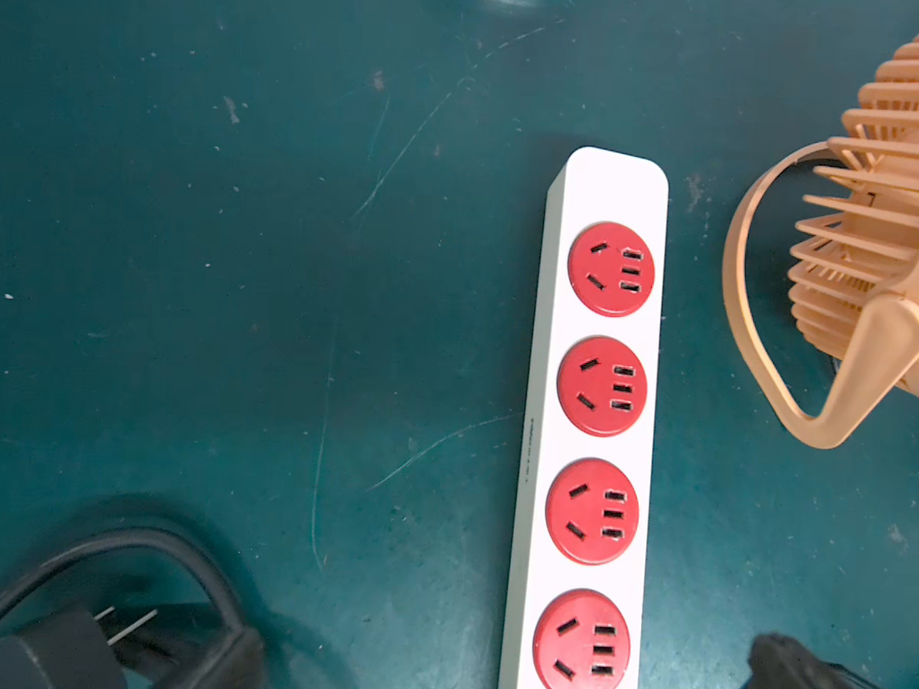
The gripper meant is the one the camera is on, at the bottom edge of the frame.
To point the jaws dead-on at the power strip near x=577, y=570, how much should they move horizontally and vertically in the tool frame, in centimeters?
The gripper should go 2.6cm to the right and 5.6cm down.
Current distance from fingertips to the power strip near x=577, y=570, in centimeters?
9.5cm, roughly.
